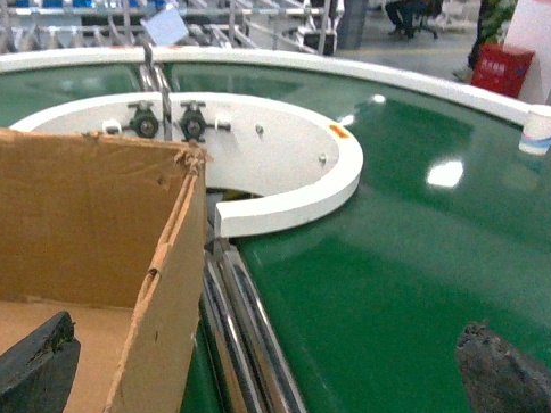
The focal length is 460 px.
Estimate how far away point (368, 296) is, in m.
0.540
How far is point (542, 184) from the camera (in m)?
0.817
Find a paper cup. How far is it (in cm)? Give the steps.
Pixel: (537, 129)
Edges: (534, 154), (550, 105)
Span in pixels = √((550 - 534)² + (154 - 105)²) = 52 px
Real span ≈ 10.6 cm
Depth = focal length × real span / span in pixels = 460 × 10.6 / 52 = 93.8 cm
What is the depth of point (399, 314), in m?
0.515
